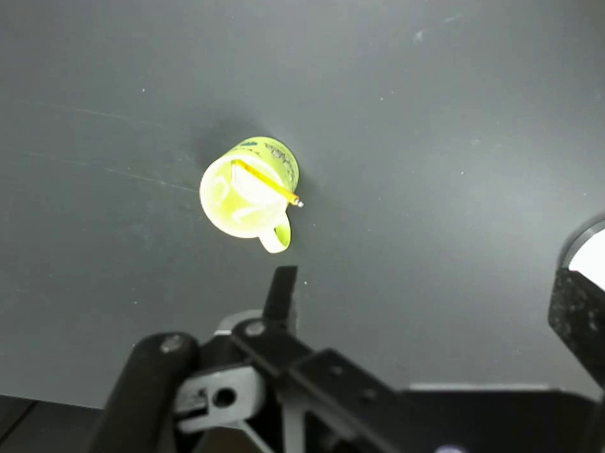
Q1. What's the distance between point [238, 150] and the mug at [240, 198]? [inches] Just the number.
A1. 2

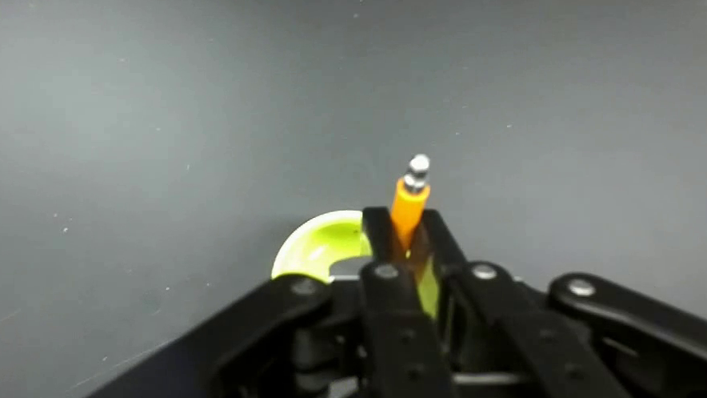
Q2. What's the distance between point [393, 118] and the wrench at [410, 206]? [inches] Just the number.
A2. 11

